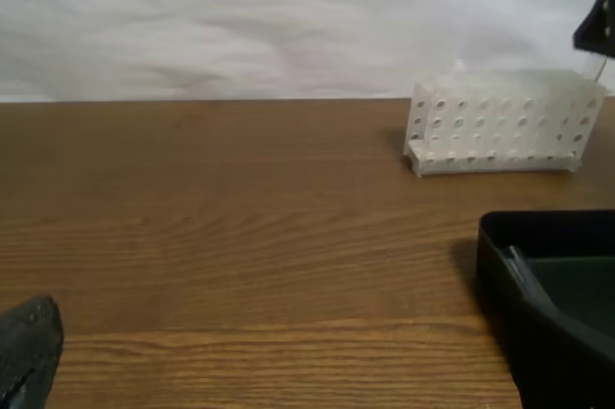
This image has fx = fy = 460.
Q1. Please, the length of the rack at (502, 124)? Report lengths in meters.
A1. 0.19m

Q2. Tell me the width of the rack at (502, 124) in the real world. Report lengths in meters.
A2. 0.10m

Q3. What depth would a depth sensor at the camera report for the rack at (502, 124)? Report lengths in meters.
A3. 0.45m

